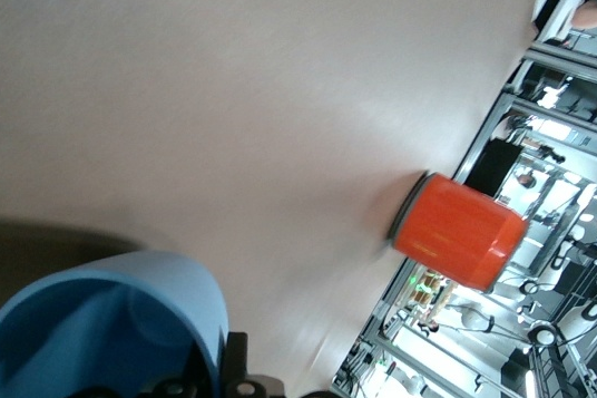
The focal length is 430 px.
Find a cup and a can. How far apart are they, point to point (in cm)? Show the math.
Cup: pixel (99, 339), depth ≈ 19.4 cm
Can: pixel (459, 230), depth ≈ 80.2 cm
Difference in the image plane ≈ 46.3 cm
Depth difference = 80.2 − 19.4 = 60.8 cm
Total distance = √(difference in the image plane² + depth difference²) = √(46.3² + 60.8²) = 76.4 cm
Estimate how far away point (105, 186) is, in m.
0.187
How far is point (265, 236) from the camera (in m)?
0.362
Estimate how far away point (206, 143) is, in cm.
23.0
